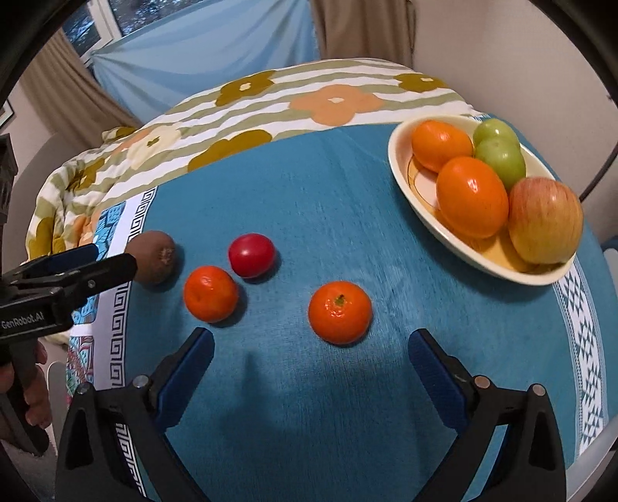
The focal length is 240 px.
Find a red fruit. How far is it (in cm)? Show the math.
Location: (251, 255)
Opposite edges: (230, 263), (275, 248)
Size in the image = √((275 - 230)² + (263 - 248)²) = 47 px
Physical size ≈ 3.2 cm
Depth = focal length · physical size / size in the image = 240 · 3.2 / 47 = 16.3 cm
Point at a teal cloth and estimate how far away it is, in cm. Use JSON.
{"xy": [347, 200], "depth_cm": 18.6}
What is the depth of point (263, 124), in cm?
57.8
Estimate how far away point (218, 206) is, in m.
0.204
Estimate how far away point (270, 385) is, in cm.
12.7
